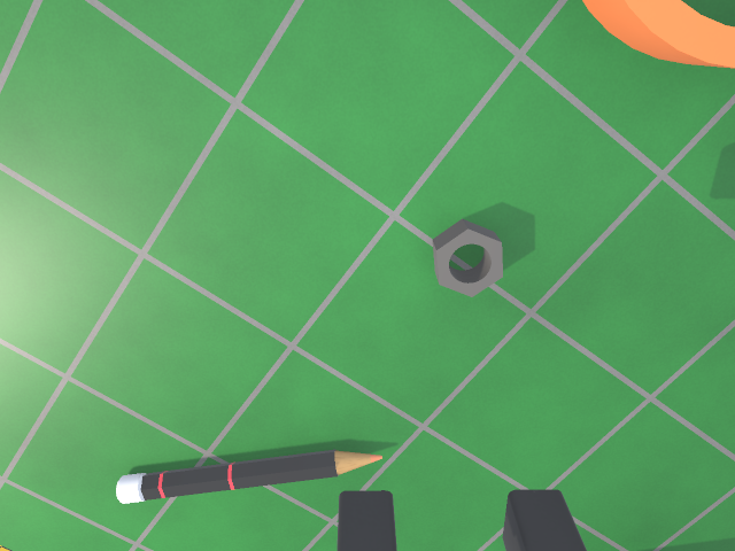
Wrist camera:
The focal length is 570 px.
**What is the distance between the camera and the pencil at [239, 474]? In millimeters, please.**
202 millimeters

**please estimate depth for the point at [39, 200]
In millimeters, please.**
170 millimeters

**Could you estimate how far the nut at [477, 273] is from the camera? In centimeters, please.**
17.7 centimeters

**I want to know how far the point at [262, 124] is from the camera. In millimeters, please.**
163 millimeters

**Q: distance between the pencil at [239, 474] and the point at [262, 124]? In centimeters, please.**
12.3 centimeters

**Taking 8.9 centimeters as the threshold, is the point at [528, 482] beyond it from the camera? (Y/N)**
Y

